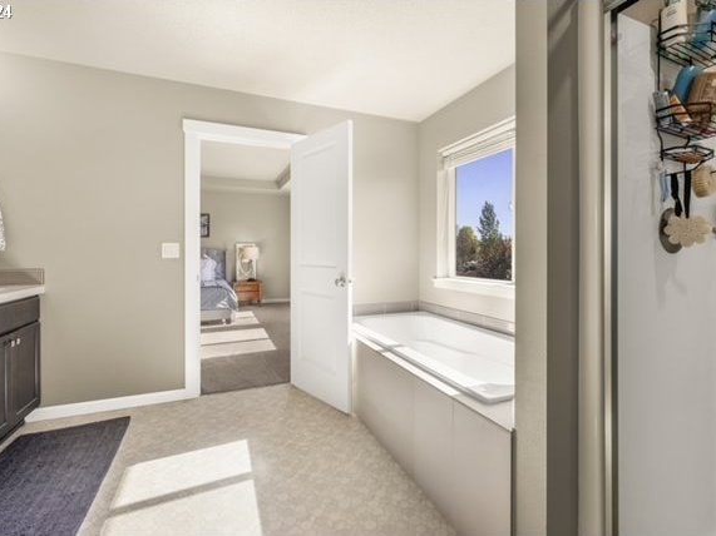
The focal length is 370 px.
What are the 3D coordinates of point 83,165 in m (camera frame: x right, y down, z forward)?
(-1.90, -0.71, 2.52)

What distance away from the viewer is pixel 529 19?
1.04 m

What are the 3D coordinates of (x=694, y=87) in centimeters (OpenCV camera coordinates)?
(84, -45, 92)

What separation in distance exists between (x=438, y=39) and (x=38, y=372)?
331 cm

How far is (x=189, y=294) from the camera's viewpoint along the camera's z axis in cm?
279

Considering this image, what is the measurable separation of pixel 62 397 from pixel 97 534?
148 centimetres

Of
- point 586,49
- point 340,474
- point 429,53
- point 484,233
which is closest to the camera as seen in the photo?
point 586,49

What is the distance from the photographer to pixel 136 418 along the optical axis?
2453 mm

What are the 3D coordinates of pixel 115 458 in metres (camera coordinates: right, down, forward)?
(-1.30, 1.03, 1.96)

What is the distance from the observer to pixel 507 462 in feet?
3.91

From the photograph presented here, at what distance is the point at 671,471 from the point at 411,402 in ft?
3.24

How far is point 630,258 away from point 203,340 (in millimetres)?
4585

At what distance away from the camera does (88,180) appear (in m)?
2.54

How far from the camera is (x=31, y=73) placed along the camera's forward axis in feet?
7.88

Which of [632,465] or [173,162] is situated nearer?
[632,465]

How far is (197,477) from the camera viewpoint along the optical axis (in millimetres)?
1797

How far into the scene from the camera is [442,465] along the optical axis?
1.54 m

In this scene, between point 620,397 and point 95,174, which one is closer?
point 620,397

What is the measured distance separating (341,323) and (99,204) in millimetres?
1890

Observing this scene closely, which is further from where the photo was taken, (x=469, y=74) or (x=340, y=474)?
(x=469, y=74)

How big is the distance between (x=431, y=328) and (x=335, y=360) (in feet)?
3.05

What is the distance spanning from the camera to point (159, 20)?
80.0 inches

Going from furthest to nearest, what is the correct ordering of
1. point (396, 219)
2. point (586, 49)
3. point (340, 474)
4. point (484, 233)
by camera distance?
point (396, 219)
point (484, 233)
point (340, 474)
point (586, 49)
